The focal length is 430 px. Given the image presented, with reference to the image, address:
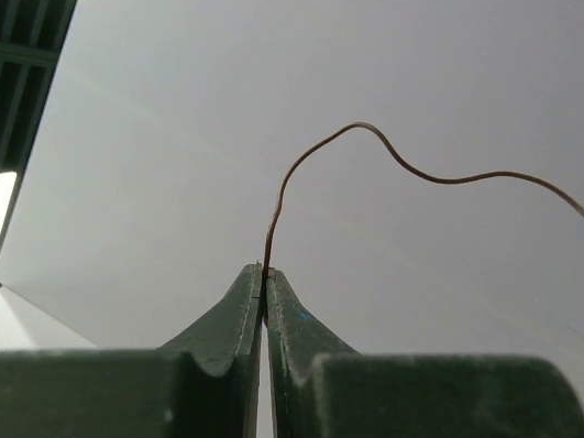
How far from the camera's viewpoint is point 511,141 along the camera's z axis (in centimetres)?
52.8

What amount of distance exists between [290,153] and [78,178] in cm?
34.3

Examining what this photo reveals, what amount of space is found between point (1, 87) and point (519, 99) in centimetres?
210.3

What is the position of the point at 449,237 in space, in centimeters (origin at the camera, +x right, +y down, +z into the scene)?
(20.2, 2.4, 56.6)

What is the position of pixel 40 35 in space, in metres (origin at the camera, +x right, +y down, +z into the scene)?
(-1.130, -0.822, 1.870)

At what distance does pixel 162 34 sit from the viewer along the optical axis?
591 mm

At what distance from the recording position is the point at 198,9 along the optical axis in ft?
1.885

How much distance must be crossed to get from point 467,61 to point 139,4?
17.34 inches

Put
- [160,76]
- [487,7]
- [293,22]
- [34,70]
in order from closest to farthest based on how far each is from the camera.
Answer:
[487,7], [293,22], [160,76], [34,70]

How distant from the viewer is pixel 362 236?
1.940ft

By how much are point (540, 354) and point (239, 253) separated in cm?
42.2

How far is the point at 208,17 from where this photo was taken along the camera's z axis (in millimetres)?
574

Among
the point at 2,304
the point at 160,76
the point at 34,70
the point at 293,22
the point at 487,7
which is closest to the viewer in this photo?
the point at 487,7

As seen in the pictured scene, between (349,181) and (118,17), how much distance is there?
0.400 m

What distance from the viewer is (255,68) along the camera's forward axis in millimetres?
574

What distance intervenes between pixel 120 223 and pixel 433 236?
0.461 m

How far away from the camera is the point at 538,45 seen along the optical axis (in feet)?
1.653

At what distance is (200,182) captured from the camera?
619 mm

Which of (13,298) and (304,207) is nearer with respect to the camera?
(304,207)

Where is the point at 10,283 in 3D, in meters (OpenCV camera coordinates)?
(-0.497, 0.113, 0.727)

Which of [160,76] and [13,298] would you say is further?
[13,298]

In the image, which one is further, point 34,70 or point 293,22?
point 34,70

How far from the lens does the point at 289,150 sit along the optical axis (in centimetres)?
58.5
